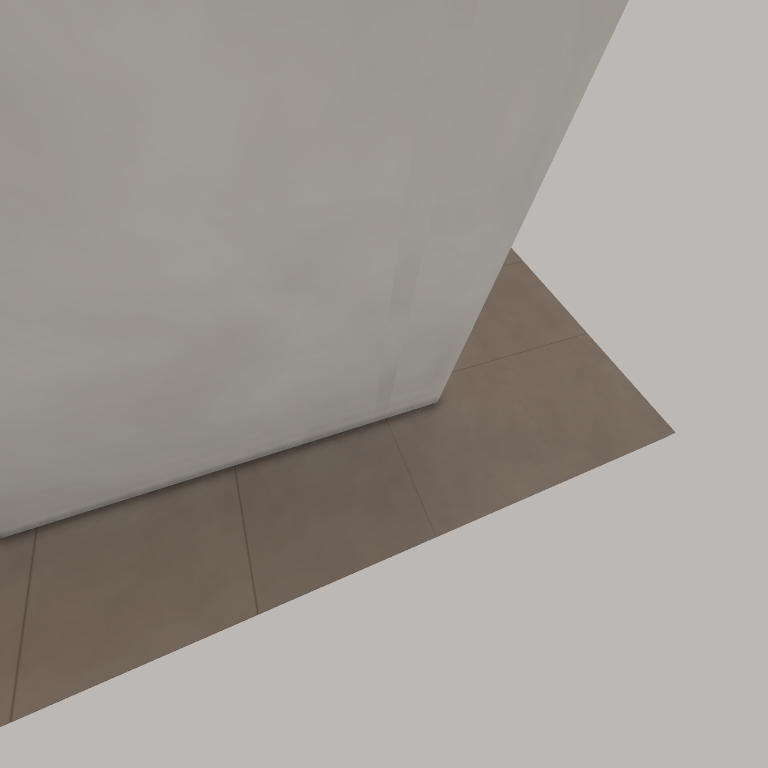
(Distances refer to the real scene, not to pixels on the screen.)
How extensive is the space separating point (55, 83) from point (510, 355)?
133.0 cm

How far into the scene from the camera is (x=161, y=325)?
19.71 inches

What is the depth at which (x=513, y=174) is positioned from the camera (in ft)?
1.67

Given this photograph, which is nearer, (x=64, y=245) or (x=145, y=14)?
(x=145, y=14)

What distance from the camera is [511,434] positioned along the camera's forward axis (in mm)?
1141

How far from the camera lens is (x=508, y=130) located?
1.473 ft

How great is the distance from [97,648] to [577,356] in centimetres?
174.8

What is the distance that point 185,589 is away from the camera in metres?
0.82

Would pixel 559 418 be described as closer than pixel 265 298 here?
No

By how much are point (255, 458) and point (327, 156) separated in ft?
2.83

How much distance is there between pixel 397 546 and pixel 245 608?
1.349ft

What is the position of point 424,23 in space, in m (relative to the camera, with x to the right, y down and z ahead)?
(0.041, -0.361, 0.327)

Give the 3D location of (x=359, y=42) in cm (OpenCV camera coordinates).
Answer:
(-2.4, -33.6, 32.1)

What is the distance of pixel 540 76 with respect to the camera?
40.7cm

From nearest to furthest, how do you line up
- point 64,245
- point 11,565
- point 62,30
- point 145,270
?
point 62,30, point 64,245, point 145,270, point 11,565

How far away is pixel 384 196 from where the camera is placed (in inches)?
18.17

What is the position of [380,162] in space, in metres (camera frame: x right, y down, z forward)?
(-0.005, -0.286, 0.421)

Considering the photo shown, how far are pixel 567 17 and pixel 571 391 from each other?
1.13m

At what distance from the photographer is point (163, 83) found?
29.5cm

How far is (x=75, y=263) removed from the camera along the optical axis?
0.39m

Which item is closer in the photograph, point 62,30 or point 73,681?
point 62,30

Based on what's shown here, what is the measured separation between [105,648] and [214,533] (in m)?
0.30

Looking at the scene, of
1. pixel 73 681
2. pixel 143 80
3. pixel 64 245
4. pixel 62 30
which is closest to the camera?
pixel 62 30
